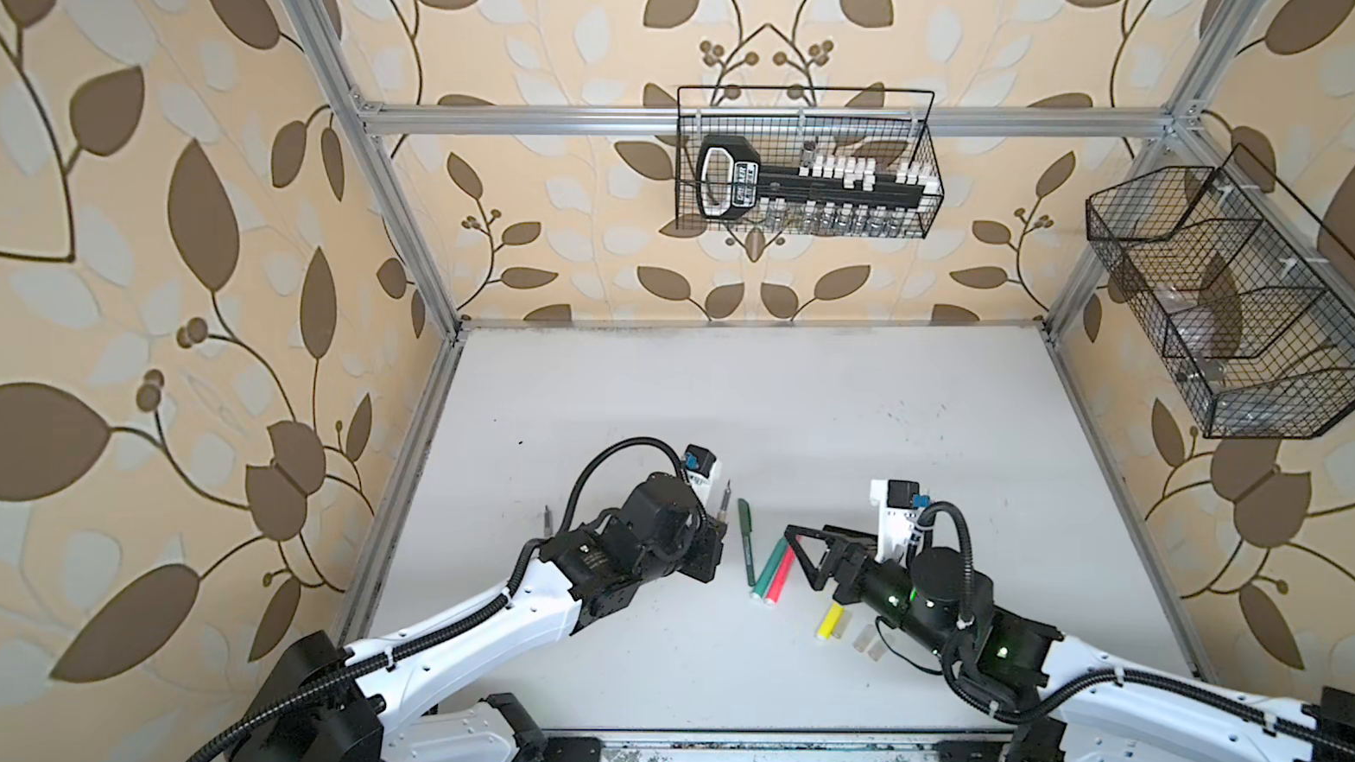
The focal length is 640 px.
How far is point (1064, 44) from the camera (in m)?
0.86
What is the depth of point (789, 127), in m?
0.92
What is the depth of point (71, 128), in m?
0.54
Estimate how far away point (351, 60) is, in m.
0.89
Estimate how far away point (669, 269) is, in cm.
116.3
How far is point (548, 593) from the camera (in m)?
0.55
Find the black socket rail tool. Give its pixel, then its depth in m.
(827, 193), 0.834 m
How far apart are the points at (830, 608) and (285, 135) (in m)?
0.94
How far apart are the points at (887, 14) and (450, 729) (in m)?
0.96
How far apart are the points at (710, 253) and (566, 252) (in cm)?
25.6
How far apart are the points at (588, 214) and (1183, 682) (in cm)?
97.1
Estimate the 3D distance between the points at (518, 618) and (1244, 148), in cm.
98.9
